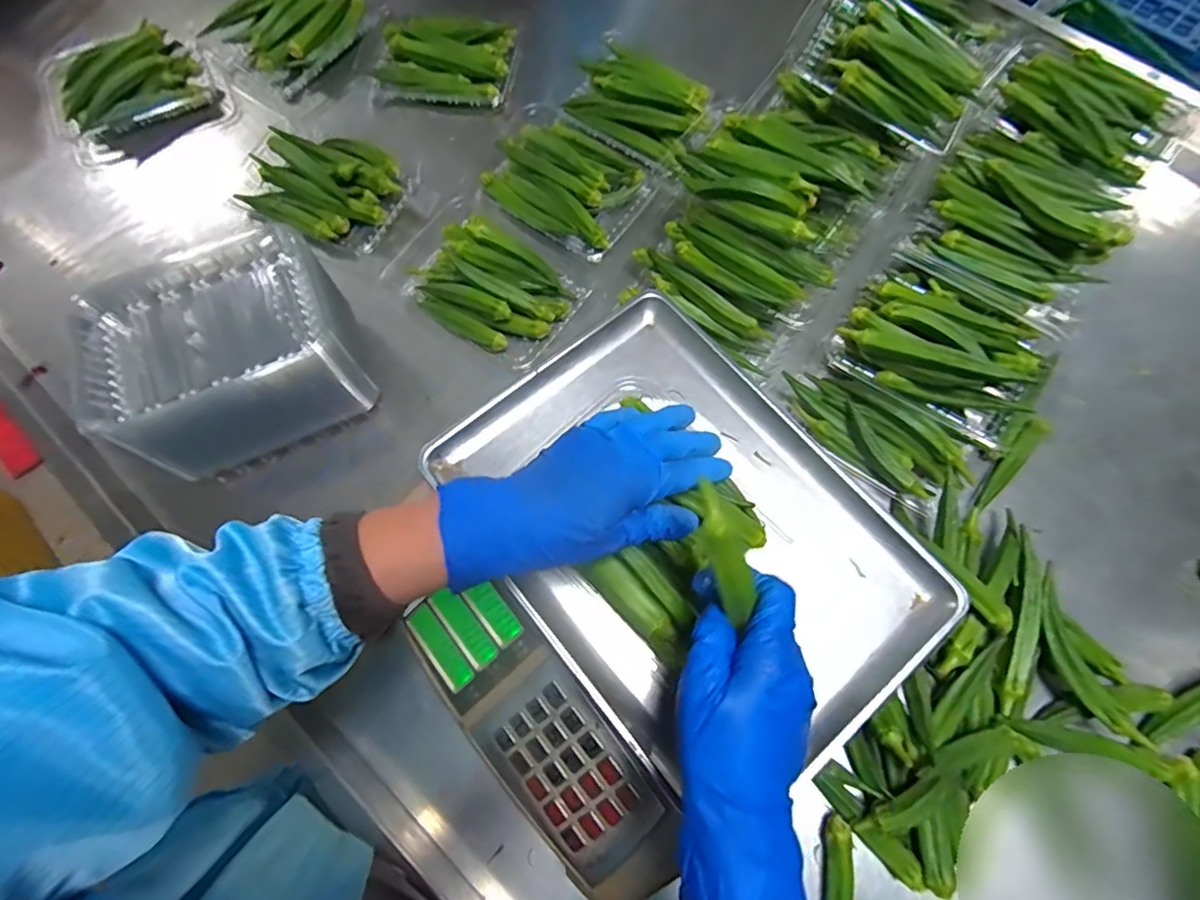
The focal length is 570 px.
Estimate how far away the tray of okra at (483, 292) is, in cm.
60.6
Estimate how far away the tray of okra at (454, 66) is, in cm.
71.1
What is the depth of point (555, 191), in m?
0.625
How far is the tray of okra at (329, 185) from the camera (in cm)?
65.7
